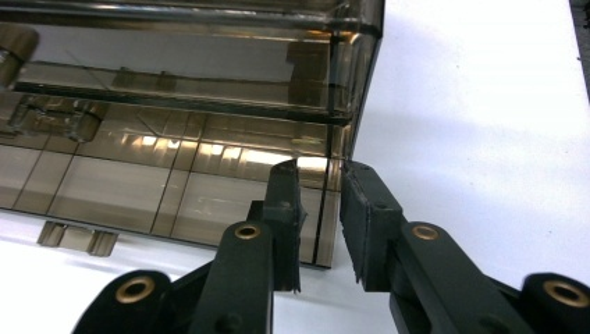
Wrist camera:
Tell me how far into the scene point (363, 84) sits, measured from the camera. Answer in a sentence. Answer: Point (363, 84) sits about 62 mm away.
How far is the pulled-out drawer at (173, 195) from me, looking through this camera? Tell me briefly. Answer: Close to 160 mm.
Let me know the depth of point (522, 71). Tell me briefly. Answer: 167 mm, roughly.
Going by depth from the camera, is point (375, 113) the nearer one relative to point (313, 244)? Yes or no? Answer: no
